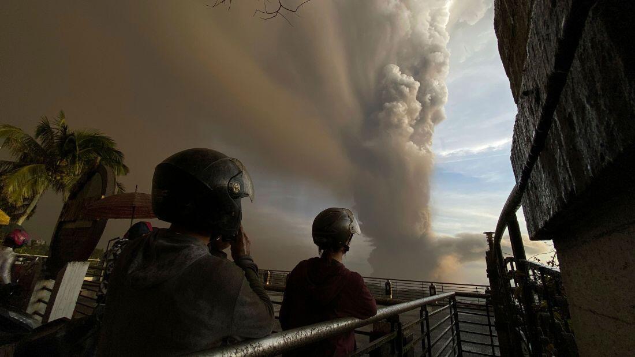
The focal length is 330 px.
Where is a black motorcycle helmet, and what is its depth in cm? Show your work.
Position in the image: (202, 191)
Edges: (152, 179), (251, 199)
Size in the image = sqrt((251 - 152)^2 + (199 - 179)^2) = 101 px
True size ≈ 32.0 cm
Depth = focal length * true size / size in the image = 330 * 32.0 / 101 = 104.6 cm
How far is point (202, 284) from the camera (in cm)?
85.6
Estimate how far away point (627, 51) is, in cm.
60.7
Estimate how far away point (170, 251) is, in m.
0.886
